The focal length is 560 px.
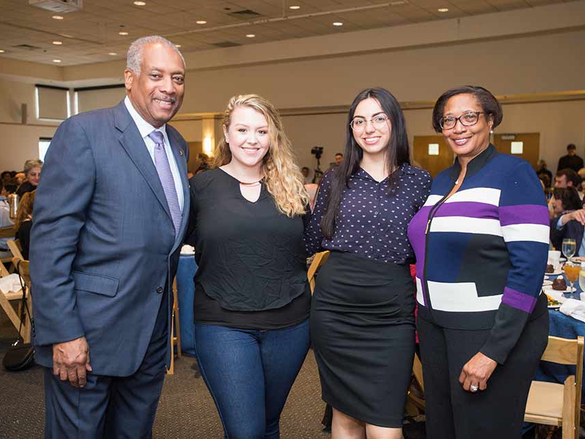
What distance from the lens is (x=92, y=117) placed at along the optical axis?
189cm

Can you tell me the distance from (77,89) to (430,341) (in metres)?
19.8

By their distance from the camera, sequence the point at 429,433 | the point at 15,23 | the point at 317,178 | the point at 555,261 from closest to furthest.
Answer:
the point at 429,433
the point at 555,261
the point at 15,23
the point at 317,178

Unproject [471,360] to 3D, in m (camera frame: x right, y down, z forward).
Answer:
(0.62, 0.49, 1.95)

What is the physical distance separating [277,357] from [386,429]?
0.52 meters

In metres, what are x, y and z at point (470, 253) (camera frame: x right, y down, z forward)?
(0.62, 0.12, 1.96)

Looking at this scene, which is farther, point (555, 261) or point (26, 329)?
point (26, 329)

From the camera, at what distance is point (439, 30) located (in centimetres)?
1180

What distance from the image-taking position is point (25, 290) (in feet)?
15.9

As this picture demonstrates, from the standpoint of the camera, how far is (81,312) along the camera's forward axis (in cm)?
184

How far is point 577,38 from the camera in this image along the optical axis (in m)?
11.0

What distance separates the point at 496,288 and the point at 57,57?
16925 millimetres

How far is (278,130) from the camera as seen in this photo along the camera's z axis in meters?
2.36

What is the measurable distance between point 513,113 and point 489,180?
42.4 ft

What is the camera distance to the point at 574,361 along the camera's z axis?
7.43ft

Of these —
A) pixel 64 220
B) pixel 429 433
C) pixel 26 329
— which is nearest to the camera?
pixel 64 220

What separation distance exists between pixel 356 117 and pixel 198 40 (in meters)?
12.2

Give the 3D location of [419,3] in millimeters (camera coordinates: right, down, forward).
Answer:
(2359, -4014, 10492)

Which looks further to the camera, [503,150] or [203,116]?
[203,116]

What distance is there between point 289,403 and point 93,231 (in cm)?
253

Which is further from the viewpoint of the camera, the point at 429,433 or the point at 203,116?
the point at 203,116

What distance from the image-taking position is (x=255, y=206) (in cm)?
223

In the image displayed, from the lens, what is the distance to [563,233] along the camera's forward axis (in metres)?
4.91
